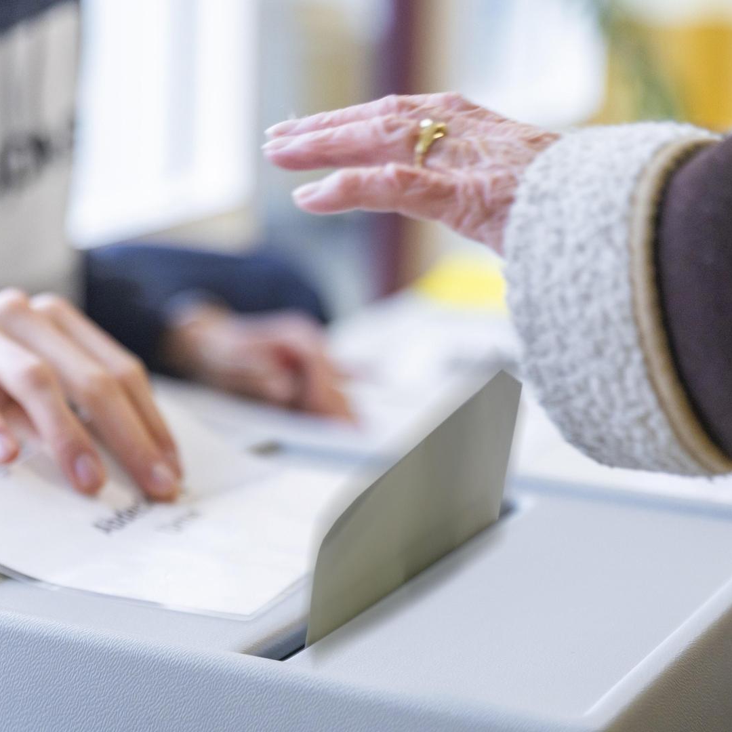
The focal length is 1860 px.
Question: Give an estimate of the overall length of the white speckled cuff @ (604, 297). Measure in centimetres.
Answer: 13.7 centimeters

